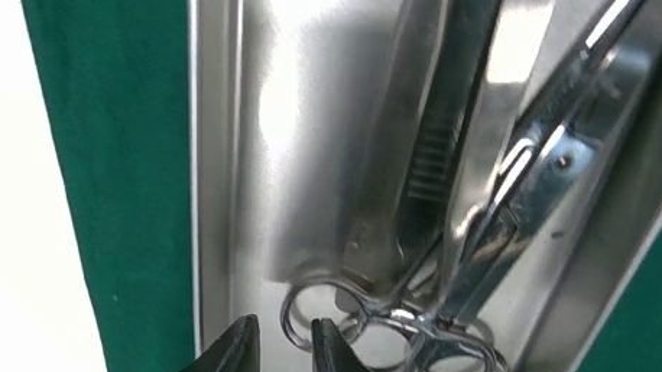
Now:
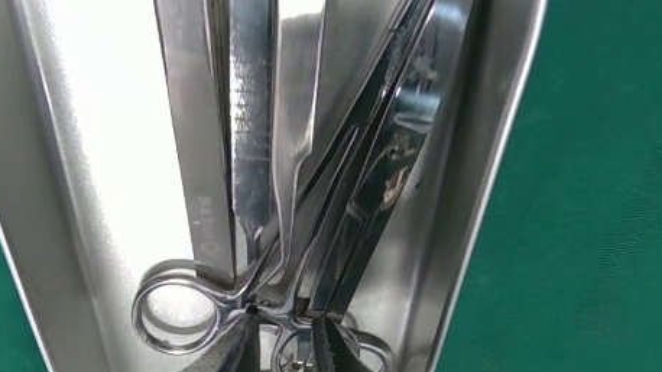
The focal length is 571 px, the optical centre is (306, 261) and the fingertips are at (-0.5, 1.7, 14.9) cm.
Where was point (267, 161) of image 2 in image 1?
[438, 202]
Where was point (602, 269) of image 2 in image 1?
out of view
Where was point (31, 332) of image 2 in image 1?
[191, 326]
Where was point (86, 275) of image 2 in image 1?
[243, 275]
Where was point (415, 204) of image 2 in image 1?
[554, 251]
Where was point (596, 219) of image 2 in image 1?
out of view
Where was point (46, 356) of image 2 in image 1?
[198, 348]
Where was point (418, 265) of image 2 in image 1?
[542, 304]
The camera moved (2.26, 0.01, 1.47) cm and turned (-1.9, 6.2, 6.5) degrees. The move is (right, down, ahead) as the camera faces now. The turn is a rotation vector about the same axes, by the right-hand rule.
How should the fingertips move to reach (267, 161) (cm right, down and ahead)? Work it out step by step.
Same point in image 1: (438, 202)
Lens distortion: small
Without the rotation = (438, 202) rotated by (1.9, -6.2, -6.5) degrees = (366, 173)
Shift in x = 366 − 267 = 99 px
Pixels from centre = 366 − 306 = 60 px
Depth = (focal length × move right − pixels from centre × move ahead) / shift = (571 × 2.26 − 60 × 1.47) / 99 = (1290.46 − 88.2) / 99 = 1202.26 / 99 = 12.1 cm
Right of the camera = (x − centre x) × depth / focal length = (267 − 306) × 12.1 / 571 = -0.8 cm
Down from the camera = (y − centre y) × depth / focal length = (161 − 261) × 12.1 / 571 = -2.1 cm
From the fingertips = (right, down, depth) − fingertips = (-0.8, -2.1, 12.1) − (-0.5, 1.7, 14.9) = (-0.3, -3.8, -2.8) cm
Between the fingers? no
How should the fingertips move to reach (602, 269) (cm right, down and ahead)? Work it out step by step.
Same point in image 1: out of view, so can't triangulate
Depth ≈ 14.5 cm
Right of the camera = (x − centre x) × depth / focal length = (602 − 306) × 14.5 / 571 = 7.5 cm
Down from the camera = (y − centre y) × depth / focal length = (269 − 261) × 14.5 / 571 = 0.2 cm
From the fingertips = (right, down, depth) − fingertips = (7.5, 0.2, 14.5) − (-0.5, 1.7, 14.9) = (8.0, -1.5, -0.4) cm
Between the fingers? no
